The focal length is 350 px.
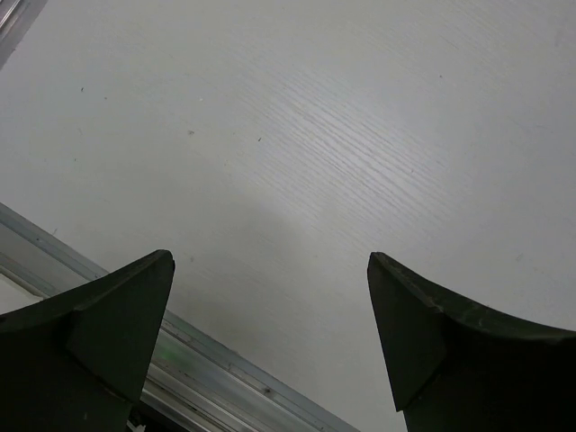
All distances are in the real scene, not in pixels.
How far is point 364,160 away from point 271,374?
196 mm

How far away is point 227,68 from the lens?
11.38 inches

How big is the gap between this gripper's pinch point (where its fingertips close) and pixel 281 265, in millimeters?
147

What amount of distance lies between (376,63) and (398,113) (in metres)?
0.046

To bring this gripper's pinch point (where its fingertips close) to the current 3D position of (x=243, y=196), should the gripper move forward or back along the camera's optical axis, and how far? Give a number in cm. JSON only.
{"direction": "forward", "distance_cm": 14.2}

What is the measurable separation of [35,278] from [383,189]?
0.296m

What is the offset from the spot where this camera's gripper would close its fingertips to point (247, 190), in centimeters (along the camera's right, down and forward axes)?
(-2.2, -4.1, 14.2)

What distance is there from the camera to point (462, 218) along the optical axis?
301mm

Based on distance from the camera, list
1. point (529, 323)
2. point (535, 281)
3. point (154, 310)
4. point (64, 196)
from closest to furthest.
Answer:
point (529, 323)
point (154, 310)
point (64, 196)
point (535, 281)

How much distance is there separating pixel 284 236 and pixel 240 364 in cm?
11.3

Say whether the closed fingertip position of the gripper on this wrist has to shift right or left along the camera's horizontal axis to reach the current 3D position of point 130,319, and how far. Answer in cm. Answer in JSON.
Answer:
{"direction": "left", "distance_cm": 4.3}

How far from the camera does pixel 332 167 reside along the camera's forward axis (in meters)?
0.295

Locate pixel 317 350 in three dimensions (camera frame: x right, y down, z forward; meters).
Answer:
(0.030, 0.110, 0.297)

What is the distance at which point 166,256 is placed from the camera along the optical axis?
0.485 ft

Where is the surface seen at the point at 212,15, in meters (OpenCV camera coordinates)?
(-0.056, -0.167, 0.287)

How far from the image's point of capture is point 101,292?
3.83 inches

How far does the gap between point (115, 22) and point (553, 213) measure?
0.404 metres

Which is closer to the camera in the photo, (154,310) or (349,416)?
(154,310)

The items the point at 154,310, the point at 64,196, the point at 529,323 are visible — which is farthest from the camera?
the point at 64,196

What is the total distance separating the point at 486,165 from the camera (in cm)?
30.1

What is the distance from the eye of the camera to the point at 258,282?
11.56 inches

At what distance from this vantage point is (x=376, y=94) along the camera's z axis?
295mm

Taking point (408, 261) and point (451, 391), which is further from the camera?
point (408, 261)

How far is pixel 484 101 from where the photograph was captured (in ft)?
0.984

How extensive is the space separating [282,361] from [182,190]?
0.165m

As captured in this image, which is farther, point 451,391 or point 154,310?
point 154,310

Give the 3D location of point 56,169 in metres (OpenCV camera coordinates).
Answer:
(-0.183, -0.040, 0.284)
